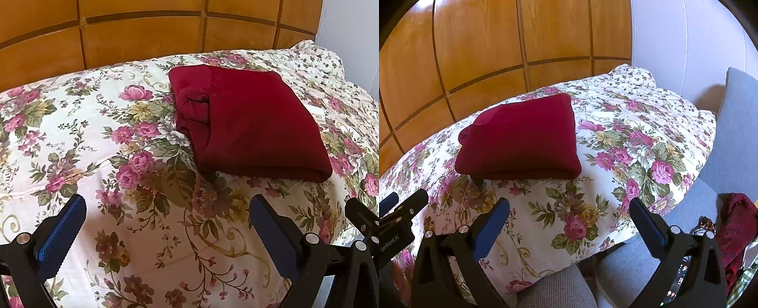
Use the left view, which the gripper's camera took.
(1) Depth estimate for the flowered quilt at (x=109, y=184), please.
[a] 12 centimetres
[b] 22 centimetres
Solution: b
(2) Length of the straight line joining the dark red garment at (x=247, y=125) and the flowered quilt at (x=109, y=184)?
[a] 31 centimetres
[b] 17 centimetres
[c] 55 centimetres
Solution: b
(3) Distance of the surface at (x=255, y=22) from the lens?
[a] 211 centimetres
[b] 386 centimetres
[c] 115 centimetres
[d] 63 centimetres
Solution: d
(4) What's the z-distance of the dark red garment at (x=247, y=125) from the camera?
[a] 22 centimetres
[b] 15 centimetres
Solution: a
